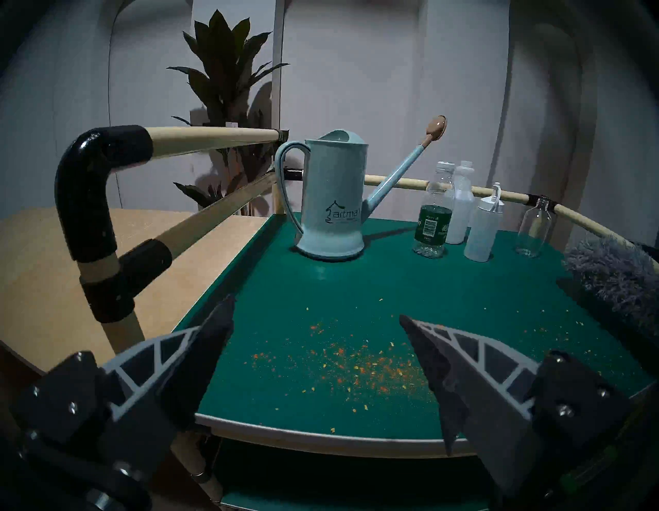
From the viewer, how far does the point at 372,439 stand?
185 mm

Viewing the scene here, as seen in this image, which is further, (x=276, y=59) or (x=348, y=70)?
(x=348, y=70)

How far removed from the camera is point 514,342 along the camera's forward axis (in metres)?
0.287

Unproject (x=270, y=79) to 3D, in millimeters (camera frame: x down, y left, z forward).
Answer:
(-950, 295, 1264)

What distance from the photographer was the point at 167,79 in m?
1.414

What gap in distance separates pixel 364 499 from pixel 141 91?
2305 millimetres

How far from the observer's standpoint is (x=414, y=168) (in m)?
1.436

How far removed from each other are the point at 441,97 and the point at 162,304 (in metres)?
1.578

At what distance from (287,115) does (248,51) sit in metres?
0.498

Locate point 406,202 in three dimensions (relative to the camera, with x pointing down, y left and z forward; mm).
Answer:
(-336, -535, 1615)

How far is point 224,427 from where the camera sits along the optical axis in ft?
0.631

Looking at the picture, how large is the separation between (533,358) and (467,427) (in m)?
0.297

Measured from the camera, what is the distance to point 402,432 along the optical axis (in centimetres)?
19.1

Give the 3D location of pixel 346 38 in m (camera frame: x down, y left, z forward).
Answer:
(-1.271, -0.131, 1.310)

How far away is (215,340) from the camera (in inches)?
3.64

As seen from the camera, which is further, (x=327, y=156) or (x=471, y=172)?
(x=471, y=172)

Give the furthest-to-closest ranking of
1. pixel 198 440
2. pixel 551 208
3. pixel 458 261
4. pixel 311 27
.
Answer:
pixel 311 27 → pixel 551 208 → pixel 458 261 → pixel 198 440

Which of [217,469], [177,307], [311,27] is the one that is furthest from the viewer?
[311,27]

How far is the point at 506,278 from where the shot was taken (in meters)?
0.443

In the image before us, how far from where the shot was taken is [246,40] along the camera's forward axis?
3.695 feet

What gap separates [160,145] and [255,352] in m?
0.214

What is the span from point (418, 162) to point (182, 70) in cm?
134.4

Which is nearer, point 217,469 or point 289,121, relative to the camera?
point 217,469
